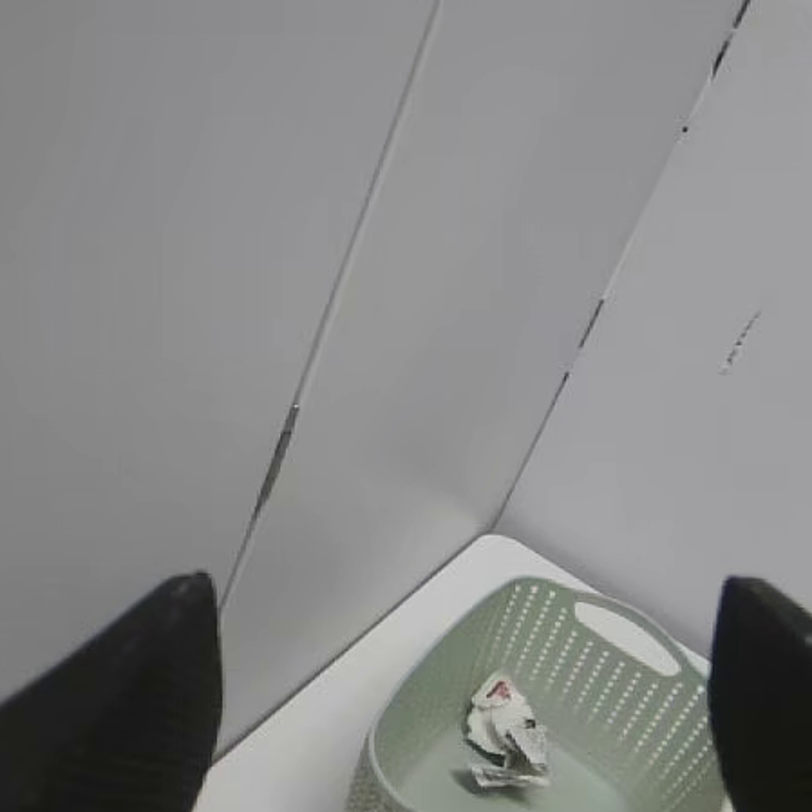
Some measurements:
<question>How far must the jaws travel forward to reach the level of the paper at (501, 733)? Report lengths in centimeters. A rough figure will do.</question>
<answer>About 31 cm along the axis.</answer>
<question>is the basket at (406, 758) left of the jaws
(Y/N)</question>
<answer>Y</answer>
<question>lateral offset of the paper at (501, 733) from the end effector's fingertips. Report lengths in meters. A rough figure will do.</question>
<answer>From here, 0.03 m to the right.</answer>
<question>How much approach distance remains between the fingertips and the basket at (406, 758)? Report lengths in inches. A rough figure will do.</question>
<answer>Roughly 11 in.</answer>
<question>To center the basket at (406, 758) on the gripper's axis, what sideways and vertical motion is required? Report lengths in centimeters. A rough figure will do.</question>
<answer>It's 2 cm to the left and 27 cm down.</answer>
